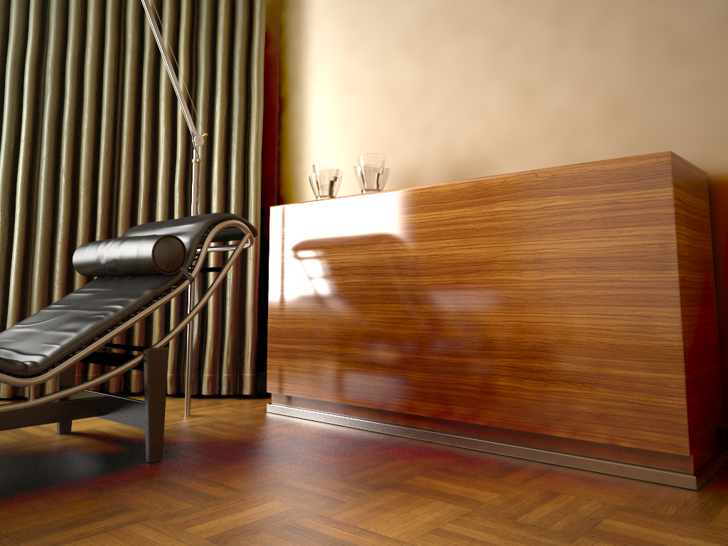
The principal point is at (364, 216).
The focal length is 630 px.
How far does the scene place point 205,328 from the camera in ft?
10.4

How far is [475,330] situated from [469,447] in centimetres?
38

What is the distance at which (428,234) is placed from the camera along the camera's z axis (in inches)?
88.1

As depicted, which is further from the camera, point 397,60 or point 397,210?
point 397,60

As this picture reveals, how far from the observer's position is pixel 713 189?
80.7 inches

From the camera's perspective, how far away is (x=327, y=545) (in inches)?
50.0

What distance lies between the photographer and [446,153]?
9.02ft

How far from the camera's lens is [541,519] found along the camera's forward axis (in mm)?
1418

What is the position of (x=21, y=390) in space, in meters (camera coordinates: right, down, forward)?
(-1.66, 0.84, 3.04)

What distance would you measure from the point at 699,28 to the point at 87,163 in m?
2.78

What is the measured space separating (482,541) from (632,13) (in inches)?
73.4

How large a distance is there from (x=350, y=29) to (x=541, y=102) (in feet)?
3.85

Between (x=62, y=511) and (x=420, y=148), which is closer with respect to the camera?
(x=62, y=511)

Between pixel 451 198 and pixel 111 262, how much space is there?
119cm

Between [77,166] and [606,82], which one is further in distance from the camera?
[77,166]

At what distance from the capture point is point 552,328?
1906 millimetres

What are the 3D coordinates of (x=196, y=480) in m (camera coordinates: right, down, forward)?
(-0.46, 0.72, 1.72)

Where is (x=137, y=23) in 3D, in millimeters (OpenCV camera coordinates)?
(-1199, -1024, 3325)

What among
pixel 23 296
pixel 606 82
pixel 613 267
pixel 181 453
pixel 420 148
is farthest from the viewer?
pixel 23 296

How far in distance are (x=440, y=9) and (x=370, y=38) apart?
414 millimetres

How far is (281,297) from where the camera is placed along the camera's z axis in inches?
107

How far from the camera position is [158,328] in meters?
3.16

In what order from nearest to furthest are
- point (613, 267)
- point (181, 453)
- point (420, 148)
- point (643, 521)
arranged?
1. point (643, 521)
2. point (613, 267)
3. point (181, 453)
4. point (420, 148)
